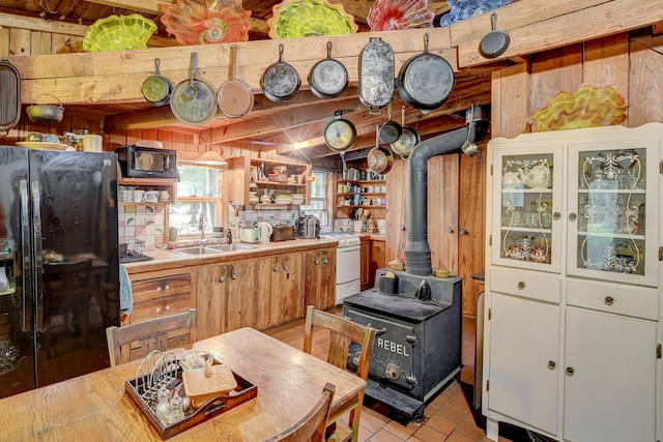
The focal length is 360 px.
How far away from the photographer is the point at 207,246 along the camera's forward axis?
4.16 m

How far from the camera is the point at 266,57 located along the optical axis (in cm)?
218

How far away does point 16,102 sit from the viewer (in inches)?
90.6

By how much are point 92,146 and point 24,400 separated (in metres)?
2.05

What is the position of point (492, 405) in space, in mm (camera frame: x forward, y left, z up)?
(2137, -953, -1091)

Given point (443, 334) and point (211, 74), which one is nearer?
point (211, 74)

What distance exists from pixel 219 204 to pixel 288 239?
0.98 meters

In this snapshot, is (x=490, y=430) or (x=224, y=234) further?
(x=224, y=234)

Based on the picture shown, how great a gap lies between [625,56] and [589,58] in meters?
0.15

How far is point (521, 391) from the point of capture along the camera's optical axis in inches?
80.1

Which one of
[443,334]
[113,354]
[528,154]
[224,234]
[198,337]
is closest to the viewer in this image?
[113,354]

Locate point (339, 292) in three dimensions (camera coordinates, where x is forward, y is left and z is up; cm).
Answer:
(479, -10, -95)

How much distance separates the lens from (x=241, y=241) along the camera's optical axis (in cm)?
443

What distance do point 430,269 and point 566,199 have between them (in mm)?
1246

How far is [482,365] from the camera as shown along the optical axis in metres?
2.43

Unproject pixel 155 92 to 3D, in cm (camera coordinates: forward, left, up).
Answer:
(220, 107, 78)

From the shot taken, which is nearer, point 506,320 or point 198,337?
point 506,320

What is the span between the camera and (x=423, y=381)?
240 centimetres

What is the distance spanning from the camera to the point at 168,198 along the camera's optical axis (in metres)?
3.77

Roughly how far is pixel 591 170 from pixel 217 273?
3.07m

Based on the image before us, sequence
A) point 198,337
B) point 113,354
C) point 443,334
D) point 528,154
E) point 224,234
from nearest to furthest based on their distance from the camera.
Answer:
point 113,354 → point 528,154 → point 443,334 → point 198,337 → point 224,234

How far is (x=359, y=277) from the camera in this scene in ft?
17.2

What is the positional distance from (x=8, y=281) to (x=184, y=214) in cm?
212
